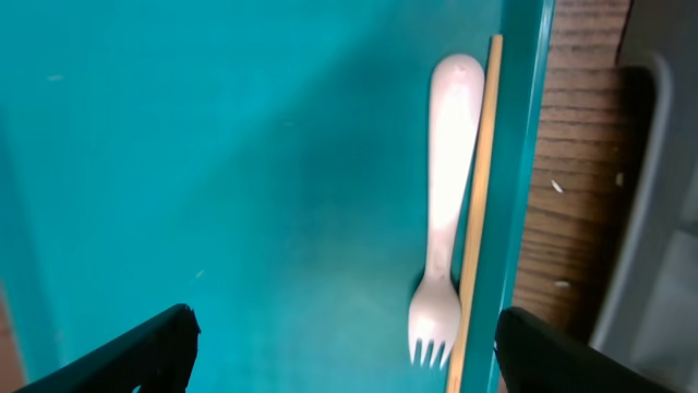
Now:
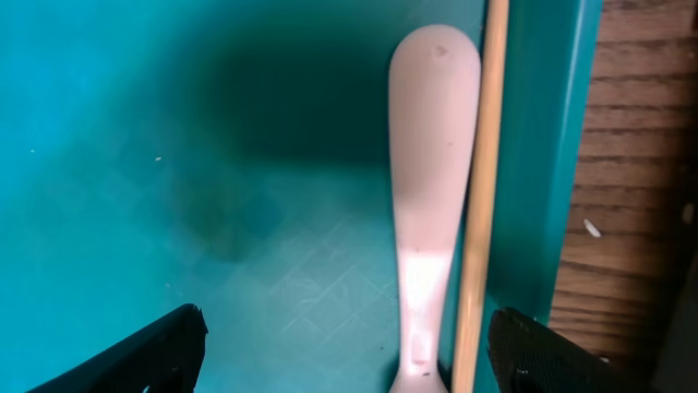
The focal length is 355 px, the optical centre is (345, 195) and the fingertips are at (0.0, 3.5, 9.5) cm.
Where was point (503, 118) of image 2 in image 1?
[498, 111]
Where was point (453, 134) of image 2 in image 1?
[467, 119]
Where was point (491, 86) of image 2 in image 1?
[490, 90]
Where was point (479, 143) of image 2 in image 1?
[482, 126]
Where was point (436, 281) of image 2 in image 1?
[452, 211]
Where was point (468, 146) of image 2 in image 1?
[475, 128]
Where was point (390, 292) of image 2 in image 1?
[422, 221]
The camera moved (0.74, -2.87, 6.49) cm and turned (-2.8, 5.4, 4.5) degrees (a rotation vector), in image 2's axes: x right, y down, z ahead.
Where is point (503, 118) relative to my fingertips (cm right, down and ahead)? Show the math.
Same point in image 1: (498, 111)
Lens distortion: small
Corrected for the turn = (498, 111) rotated by (2.8, -5.4, -4.5) degrees = (454, 85)
Parallax in x = 454 - 503 = -49 px
Pixels from centre = 454 - 345 = 109 px
Depth = (focal length * move right - pixels from centre * move ahead) / parallax = (355 * 0.74 - 109 * 6.49) / (-49) = (262.7 - 707.41) / (-49) = -444.71 / (-49) = 9.1 cm
Right of the camera = (x - centre x) * depth / focal length = (503 - 345) * 9.1 / 355 = 4.1 cm
Down from the camera = (y - centre y) * depth / focal length = (118 - 195) * 9.1 / 355 = -2.0 cm
From the fingertips = (right, down, depth) - fingertips = (4.1, -2.0, 9.1) - (0.0, 3.5, 9.5) = (4.1, -5.5, -0.4) cm
Between the fingers? no
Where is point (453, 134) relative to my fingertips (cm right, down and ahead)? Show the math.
Same point in image 1: (467, 119)
Lens distortion: small
Corrected for the turn = (467, 119) rotated by (2.8, -5.4, -4.5) degrees = (425, 95)
Parallax in y = 95 - 134 = -39 px
Pixels from centre = 95 - 195 = -100 px
Depth = (focal length * move down - pixels from centre * move ahead) / parallax = (355 * (-2.87) - (-100) * 6.49) / (-39) = (-1018.85 - (-649)) / (-39) = -369.85 / (-39) = 9.5 cm
Right of the camera = (x - centre x) * depth / focal length = (453 - 345) * 9.5 / 355 = 2.9 cm
Down from the camera = (y - centre y) * depth / focal length = (134 - 195) * 9.5 / 355 = -1.6 cm
From the fingertips = (right, down, depth) - fingertips = (2.9, -1.6, 9.5) - (0.0, 3.5, 9.5) = (2.9, -5.1, 0.0) cm
Between the fingers? no
